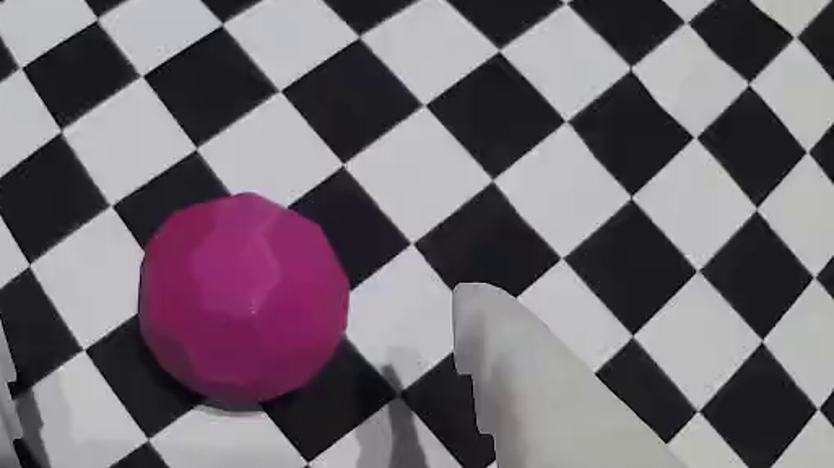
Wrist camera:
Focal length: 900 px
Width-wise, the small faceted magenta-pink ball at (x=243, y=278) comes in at 3.3 centimetres.
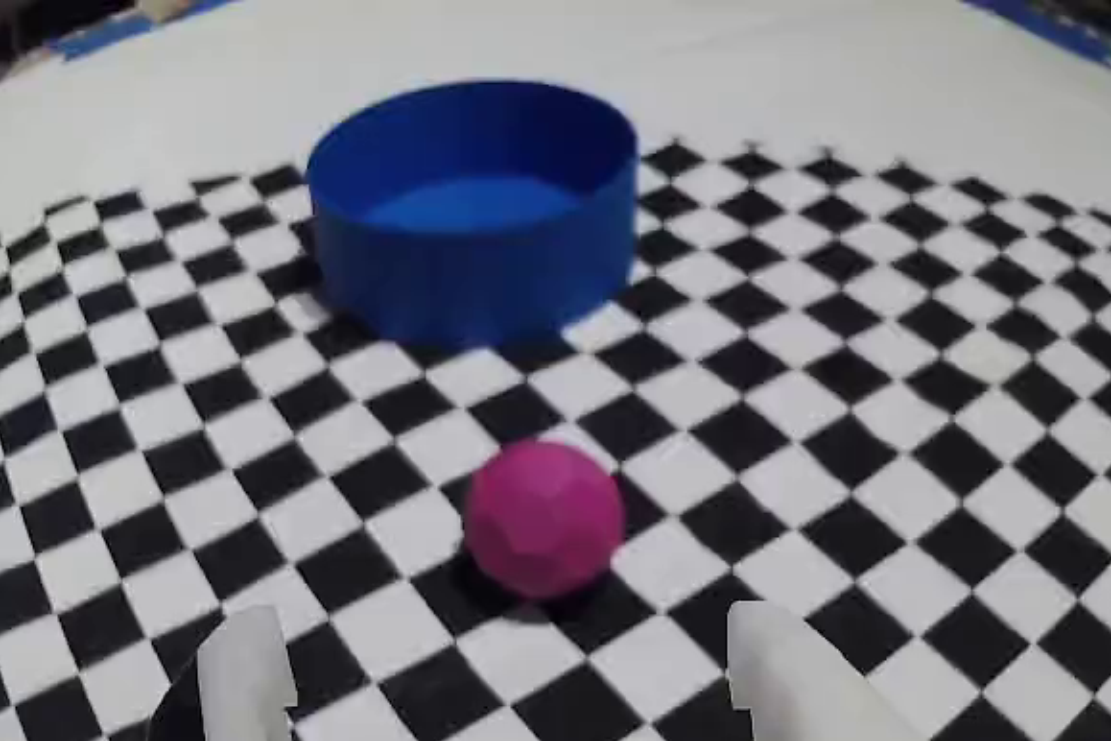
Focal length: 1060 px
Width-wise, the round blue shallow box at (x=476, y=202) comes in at 9.1 centimetres.
